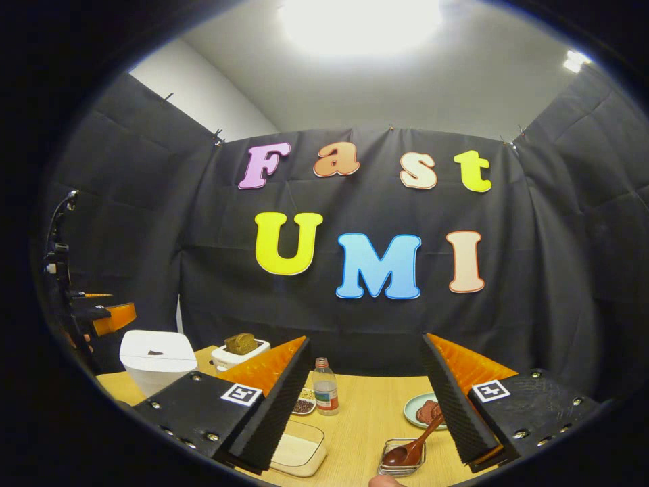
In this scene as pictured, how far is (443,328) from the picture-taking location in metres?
0.745

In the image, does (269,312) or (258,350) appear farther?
(269,312)

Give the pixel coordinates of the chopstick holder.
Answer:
[401, 465]

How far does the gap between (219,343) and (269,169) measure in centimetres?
111.8

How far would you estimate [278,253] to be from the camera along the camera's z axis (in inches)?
39.88

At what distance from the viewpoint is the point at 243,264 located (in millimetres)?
1031

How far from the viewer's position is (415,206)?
3.029 ft

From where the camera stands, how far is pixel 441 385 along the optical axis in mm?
78

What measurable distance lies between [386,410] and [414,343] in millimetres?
405

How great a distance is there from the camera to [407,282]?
84.8cm

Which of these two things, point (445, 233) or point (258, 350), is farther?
point (445, 233)

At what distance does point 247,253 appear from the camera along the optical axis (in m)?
1.036

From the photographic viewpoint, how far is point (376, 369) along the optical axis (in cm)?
77.6

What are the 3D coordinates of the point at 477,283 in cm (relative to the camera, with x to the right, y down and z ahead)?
(64.2, 19.3, 74.1)

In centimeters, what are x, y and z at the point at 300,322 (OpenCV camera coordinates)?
(-12.1, 40.4, 93.3)

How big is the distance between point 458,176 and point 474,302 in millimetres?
708

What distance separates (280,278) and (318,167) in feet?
2.122

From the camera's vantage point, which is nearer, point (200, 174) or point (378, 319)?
point (378, 319)
